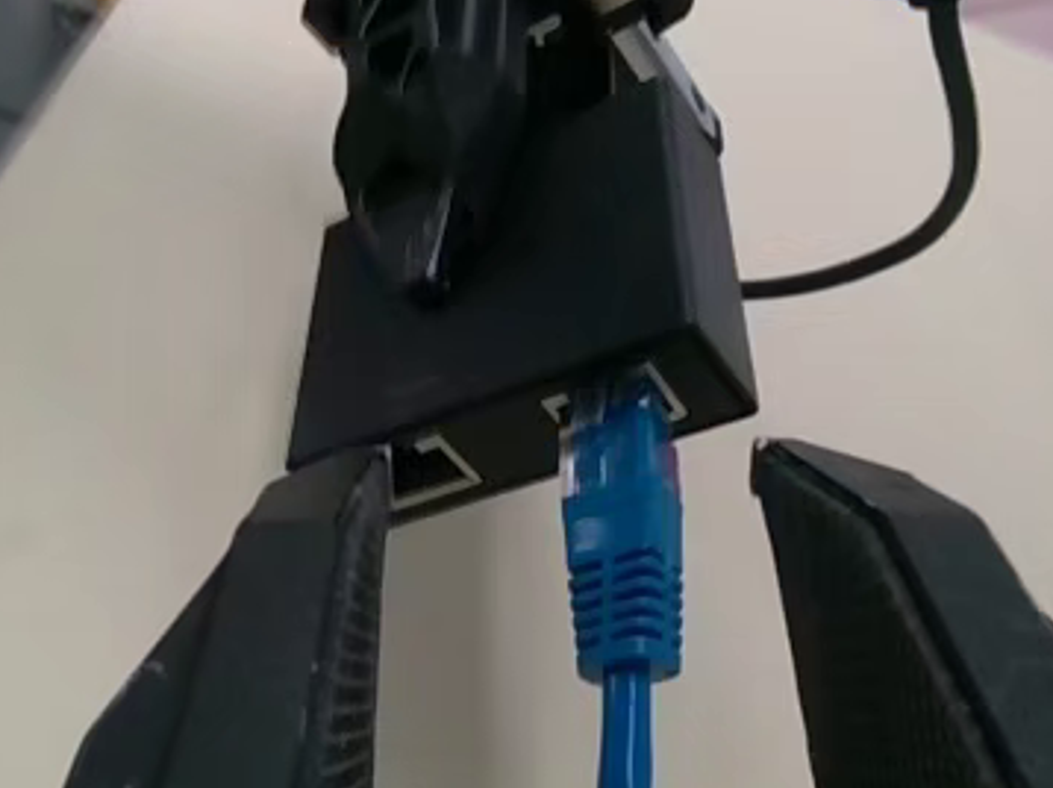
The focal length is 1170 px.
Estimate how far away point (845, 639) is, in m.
0.081
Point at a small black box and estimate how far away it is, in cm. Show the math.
Pixel: (607, 271)
Endpoints: (304, 370), (731, 238)
Apparent size = sqrt((731 - 304)^2 + (370 - 238)^2) = 447 px
True size: about 5.8 cm
Distance from the camera = focal length * true size / apparent size = 1170 * 5.8 / 447 = 15.2 cm
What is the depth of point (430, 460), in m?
0.145
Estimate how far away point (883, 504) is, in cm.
7.9
